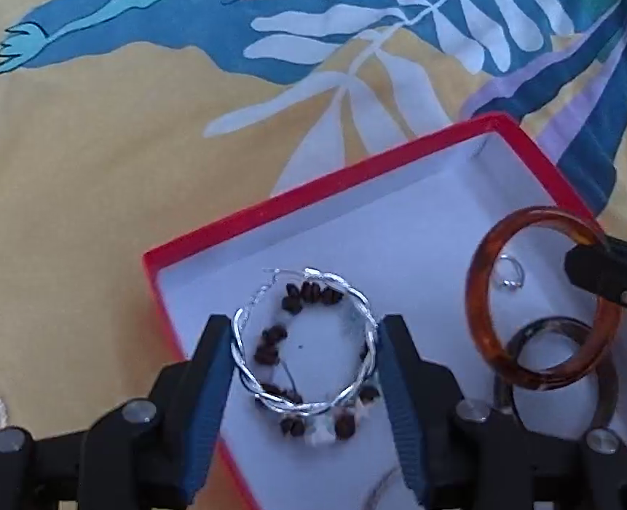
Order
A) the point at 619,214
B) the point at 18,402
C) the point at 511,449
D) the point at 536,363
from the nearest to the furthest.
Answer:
the point at 511,449 → the point at 18,402 → the point at 536,363 → the point at 619,214

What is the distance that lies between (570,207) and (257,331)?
17.3 cm

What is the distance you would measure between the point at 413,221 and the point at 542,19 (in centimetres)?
28.1

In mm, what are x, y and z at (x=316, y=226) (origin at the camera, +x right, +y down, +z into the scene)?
(1, -14, 220)

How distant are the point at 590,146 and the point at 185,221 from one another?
0.269m

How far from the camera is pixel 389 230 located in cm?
22.6

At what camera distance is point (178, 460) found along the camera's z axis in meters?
0.070

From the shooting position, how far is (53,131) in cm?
23.7

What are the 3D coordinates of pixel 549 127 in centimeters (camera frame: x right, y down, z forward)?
(16.4, -8.4, 26.9)

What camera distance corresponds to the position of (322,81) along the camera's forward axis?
0.831 feet

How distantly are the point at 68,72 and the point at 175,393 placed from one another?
0.275 meters

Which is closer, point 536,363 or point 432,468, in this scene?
point 432,468

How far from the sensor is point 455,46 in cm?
30.0

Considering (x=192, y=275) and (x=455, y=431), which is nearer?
(x=455, y=431)

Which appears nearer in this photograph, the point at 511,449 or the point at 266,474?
the point at 511,449

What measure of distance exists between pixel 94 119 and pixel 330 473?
23.5cm

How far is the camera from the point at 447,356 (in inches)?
7.93

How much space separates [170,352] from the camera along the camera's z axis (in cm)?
19.0

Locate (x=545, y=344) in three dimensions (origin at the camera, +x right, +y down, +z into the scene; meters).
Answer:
(0.119, 0.049, 0.207)

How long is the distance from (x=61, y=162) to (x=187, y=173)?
0.263 feet

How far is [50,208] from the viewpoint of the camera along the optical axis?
8.44 inches

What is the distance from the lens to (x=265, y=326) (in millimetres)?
197

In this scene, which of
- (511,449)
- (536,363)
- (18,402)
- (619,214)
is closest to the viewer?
(511,449)
